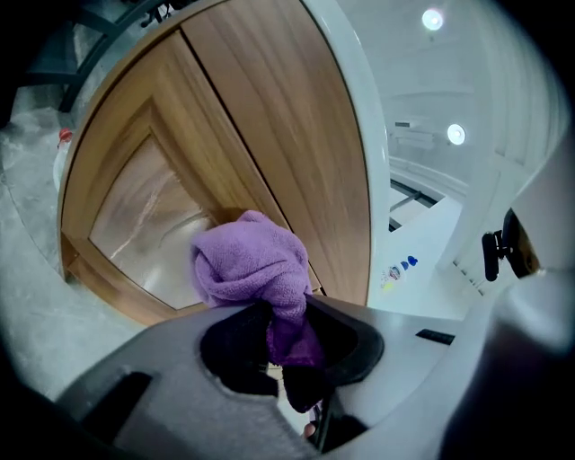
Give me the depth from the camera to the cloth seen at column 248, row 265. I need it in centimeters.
Depth: 8.3 centimeters.

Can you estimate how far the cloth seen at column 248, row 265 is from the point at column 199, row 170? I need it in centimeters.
The distance is about 6.8 centimeters.

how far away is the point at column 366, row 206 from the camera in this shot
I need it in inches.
About 4.2 inches.

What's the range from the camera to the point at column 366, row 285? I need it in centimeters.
It's 19.7 centimeters away.

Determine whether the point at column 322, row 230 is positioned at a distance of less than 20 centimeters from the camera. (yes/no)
yes

